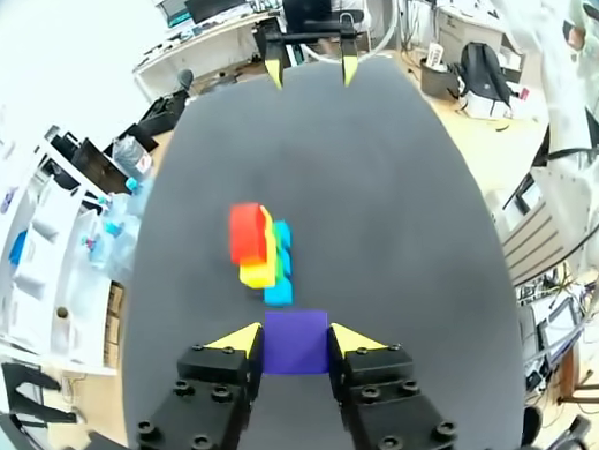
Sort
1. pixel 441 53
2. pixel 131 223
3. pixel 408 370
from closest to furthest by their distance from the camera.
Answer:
pixel 408 370 → pixel 131 223 → pixel 441 53

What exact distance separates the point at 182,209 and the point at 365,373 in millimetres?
475

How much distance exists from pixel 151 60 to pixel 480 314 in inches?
121.14

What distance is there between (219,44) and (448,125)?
8.971 ft

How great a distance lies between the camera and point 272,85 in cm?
61.4

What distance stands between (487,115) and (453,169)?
1661 millimetres

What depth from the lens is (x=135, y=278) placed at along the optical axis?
0.404 meters

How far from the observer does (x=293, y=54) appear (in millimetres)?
2040

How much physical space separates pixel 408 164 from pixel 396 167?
2.4 centimetres

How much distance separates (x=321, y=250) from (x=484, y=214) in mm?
278

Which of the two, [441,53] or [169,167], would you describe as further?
[441,53]

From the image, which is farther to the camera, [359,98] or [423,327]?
[359,98]

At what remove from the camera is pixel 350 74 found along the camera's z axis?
27.5 cm

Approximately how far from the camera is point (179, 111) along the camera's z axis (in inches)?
81.67

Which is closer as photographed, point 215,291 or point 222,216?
point 215,291

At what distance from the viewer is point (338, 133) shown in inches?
18.01

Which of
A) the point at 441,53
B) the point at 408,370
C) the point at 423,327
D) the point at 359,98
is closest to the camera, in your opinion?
the point at 408,370

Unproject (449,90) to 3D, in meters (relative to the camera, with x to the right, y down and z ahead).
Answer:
(1.250, -1.129, 1.505)

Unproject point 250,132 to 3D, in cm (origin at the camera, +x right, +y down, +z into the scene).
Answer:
(-11.1, -21.4, 52.1)

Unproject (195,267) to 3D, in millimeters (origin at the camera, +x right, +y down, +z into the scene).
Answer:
(-178, 71, 384)

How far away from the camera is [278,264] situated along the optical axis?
0.967ft

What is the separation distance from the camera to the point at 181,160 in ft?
1.770

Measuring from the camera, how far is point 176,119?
204.8 cm
